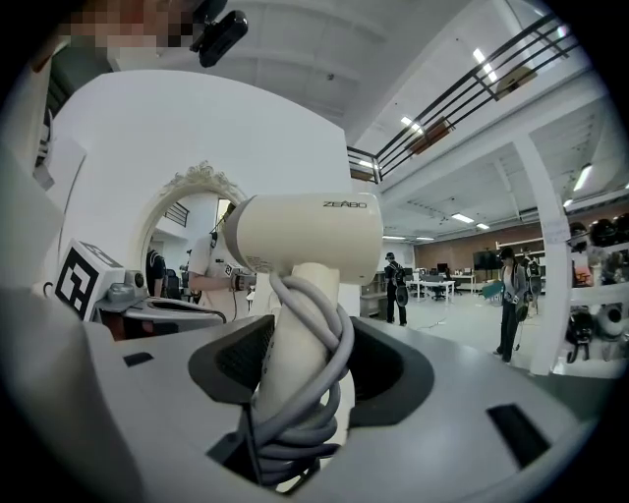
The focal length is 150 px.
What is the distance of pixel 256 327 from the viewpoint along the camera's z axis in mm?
71

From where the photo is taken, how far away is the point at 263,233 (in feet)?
0.317

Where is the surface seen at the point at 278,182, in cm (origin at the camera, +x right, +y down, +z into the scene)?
(-14.0, -26.6, 55.7)

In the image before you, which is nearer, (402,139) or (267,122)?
(267,122)

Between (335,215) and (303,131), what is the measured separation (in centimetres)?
80.9

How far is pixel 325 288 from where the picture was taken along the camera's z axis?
86 mm

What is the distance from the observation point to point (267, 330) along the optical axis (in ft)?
0.267

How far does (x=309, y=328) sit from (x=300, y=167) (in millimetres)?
669

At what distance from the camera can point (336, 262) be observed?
0.092 meters

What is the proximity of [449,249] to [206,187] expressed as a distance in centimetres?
666.1

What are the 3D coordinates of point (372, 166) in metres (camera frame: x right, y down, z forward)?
(1.372, -1.894, 3.034)

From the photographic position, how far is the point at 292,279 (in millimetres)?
84

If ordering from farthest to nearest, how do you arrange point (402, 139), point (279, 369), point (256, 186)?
point (402, 139)
point (256, 186)
point (279, 369)

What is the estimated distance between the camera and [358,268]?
3.70 inches

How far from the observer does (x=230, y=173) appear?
0.484 meters

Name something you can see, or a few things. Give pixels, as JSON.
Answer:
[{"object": "grey cord", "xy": [340, 348]}]

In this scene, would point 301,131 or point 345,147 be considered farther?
point 345,147

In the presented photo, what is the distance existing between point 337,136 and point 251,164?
0.540 m
